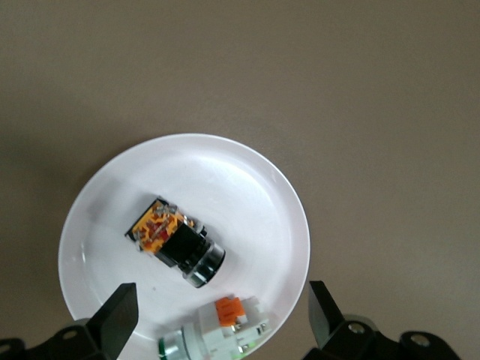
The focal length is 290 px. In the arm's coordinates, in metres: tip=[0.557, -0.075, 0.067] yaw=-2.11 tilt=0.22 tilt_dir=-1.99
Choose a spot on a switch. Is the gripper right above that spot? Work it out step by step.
Switch: pixel (175, 241)
Where the gripper would land: (213, 261)
Gap right in the picture: about -0.024 m
Gap up in the picture: about 0.015 m
Picture right, in the arm's axes = (cos(yaw), sin(yaw)) = (cos(-2.11), sin(-2.11)) = (-0.513, -0.858)
Picture up, in the arm's axes = (-sin(yaw), cos(yaw)) = (0.858, -0.513)
Move = gap right * picture right + gap up * picture up = -0.024 * (-0.513, -0.858) + 0.015 * (0.858, -0.513) = (0.025, 0.013) m
New position = tip + move = (0.557, -0.075) + (0.025, 0.013) = (0.582, -0.062) m
Length of the move = sqrt(0.025^2 + 0.013^2) = 0.028 m
Lined up (within 0.02 m)? 0.028 >= 0.02, so no
